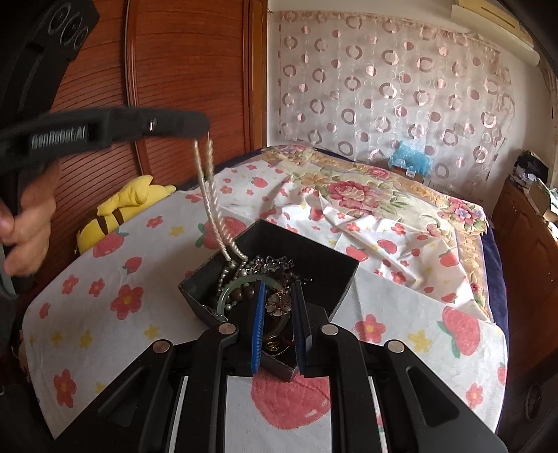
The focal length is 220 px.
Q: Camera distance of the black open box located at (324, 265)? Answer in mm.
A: 226
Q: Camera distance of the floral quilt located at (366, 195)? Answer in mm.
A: 977
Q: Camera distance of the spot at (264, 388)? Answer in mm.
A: 159
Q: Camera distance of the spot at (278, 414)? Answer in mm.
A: 139
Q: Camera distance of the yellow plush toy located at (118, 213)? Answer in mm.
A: 526
